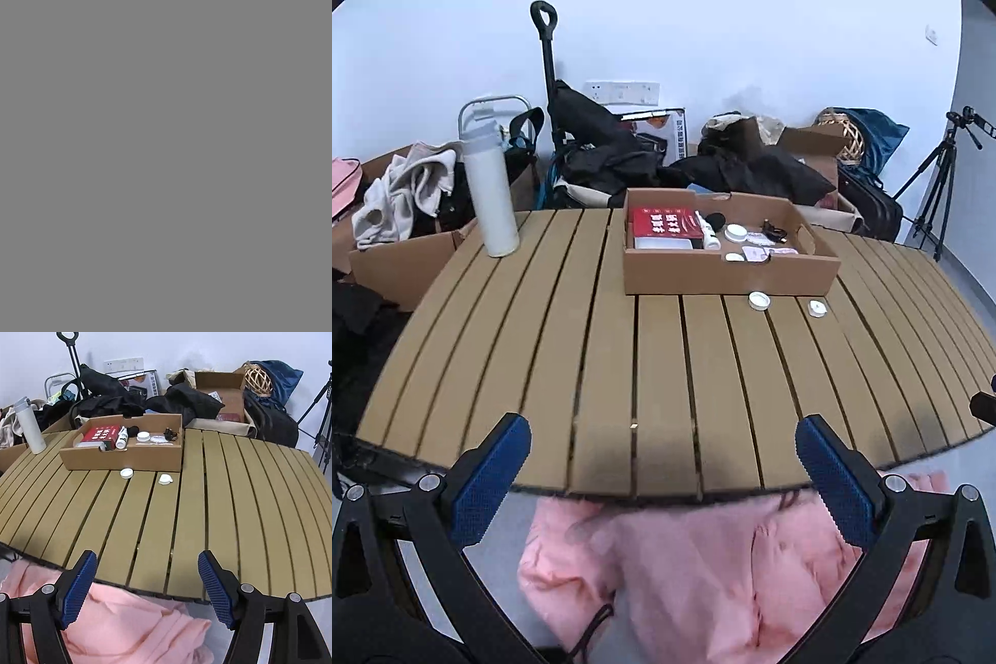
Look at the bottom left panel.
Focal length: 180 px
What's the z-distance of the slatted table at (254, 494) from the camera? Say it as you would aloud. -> thirty-seven centimetres
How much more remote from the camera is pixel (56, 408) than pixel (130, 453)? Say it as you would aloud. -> twenty-nine centimetres
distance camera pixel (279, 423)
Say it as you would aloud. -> sixty-three centimetres
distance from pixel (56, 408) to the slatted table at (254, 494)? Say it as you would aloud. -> eighty-nine centimetres
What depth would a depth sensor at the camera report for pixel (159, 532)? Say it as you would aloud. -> thirty-one centimetres
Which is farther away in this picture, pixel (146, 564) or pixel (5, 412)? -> pixel (5, 412)
